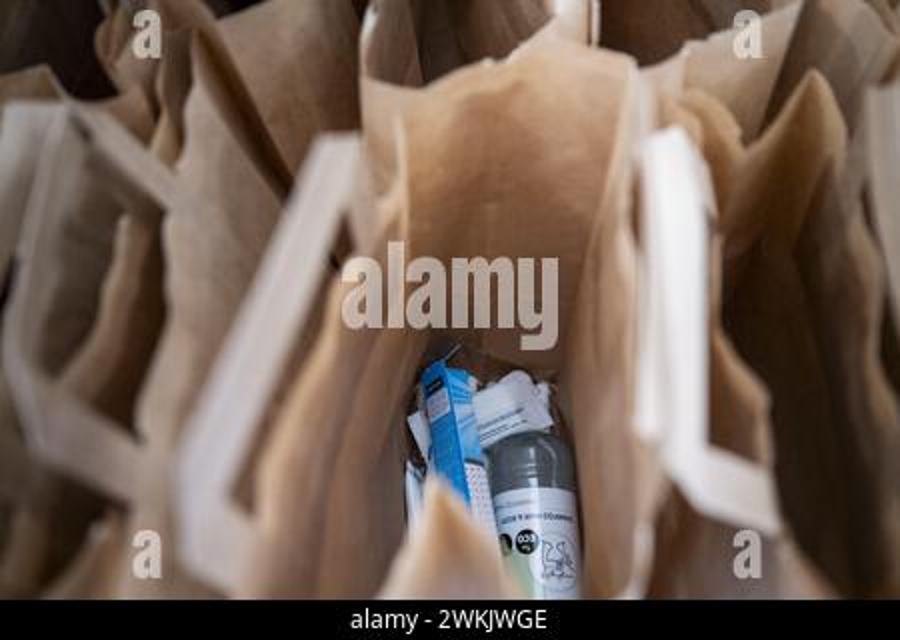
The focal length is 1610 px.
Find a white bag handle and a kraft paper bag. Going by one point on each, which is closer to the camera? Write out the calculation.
White bag handle: pixel (687, 353), depth ~ 65.4 cm
Kraft paper bag: pixel (387, 363), depth ~ 85.4 cm
Comparison: 65.4 < 85.4
Closer to the camera: white bag handle
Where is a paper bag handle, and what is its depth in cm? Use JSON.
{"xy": [257, 367], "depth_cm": 65.0}
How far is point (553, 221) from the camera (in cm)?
87.0
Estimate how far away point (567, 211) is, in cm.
85.9
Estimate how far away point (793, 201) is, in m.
0.840
